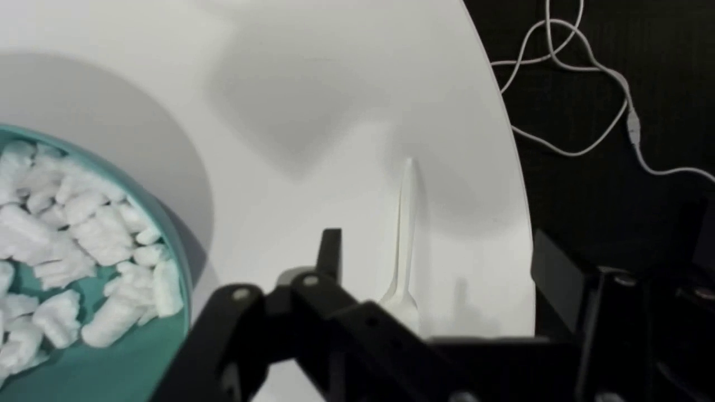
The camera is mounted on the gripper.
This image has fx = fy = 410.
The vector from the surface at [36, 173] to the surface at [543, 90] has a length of 41.4 in.
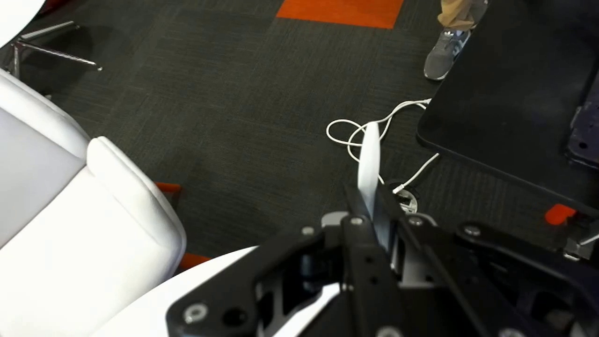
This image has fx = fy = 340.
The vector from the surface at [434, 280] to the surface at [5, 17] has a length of 80.0 in.
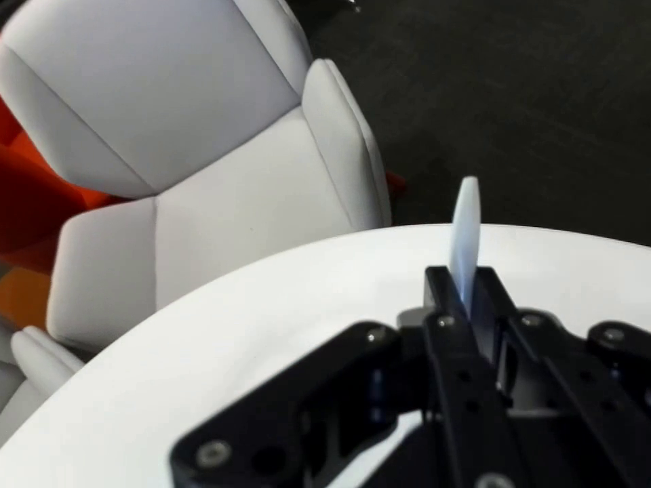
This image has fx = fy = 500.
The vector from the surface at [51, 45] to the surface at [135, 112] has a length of 6.6 in.
